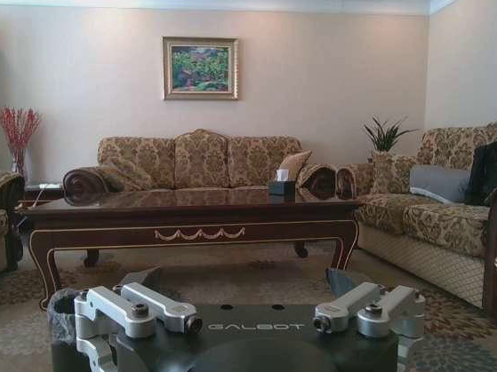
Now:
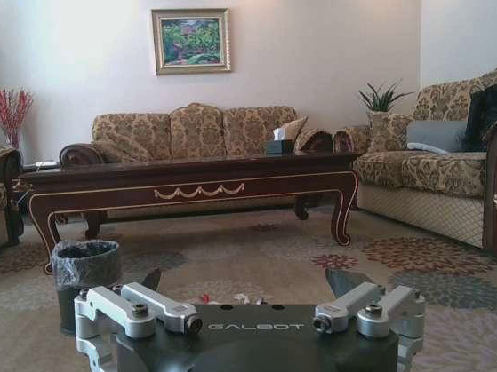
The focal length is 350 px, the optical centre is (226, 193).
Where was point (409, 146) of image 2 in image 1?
[412, 190]
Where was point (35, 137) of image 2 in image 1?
[40, 155]
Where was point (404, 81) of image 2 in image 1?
[410, 117]
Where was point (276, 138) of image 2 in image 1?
[279, 179]
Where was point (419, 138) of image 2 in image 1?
[422, 184]
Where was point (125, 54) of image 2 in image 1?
[135, 78]
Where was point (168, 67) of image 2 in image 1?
[176, 93]
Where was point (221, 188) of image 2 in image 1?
[222, 232]
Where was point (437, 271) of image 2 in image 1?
[435, 333]
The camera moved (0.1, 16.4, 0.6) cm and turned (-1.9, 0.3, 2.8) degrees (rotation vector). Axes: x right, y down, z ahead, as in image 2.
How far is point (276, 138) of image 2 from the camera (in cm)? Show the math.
In image 1: (279, 179)
Lens distortion: small
Corrected for the turn = (279, 179) rotated by (1.9, -0.3, -2.8) degrees = (276, 165)
Shift in y = 165 − 138 = 27 px
Pixels from centre = 165 − 193 = -28 px
Depth = (focal length × move down − pixels from centre × move ahead) / shift = (350 × 16.4 − (-28) × 0.6) / 27 = (5740 − (-16.8)) / 27 = 5756.8 / 27 = 213.2 cm
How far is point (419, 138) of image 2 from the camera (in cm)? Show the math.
In image 1: (422, 184)
Lens distortion: small
Corrected for the turn = (422, 184) rotated by (1.9, -0.3, -2.8) degrees = (419, 163)
Shift in y = 163 − 138 = 25 px
Pixels from centre = 163 − 193 = -30 px
Depth = (focal length × move down − pixels from centre × move ahead) / shift = (350 × 16.4 − (-30) × 0.6) / 25 = (5740 − (-18)) / 25 = 5758 / 25 = 230.3 cm
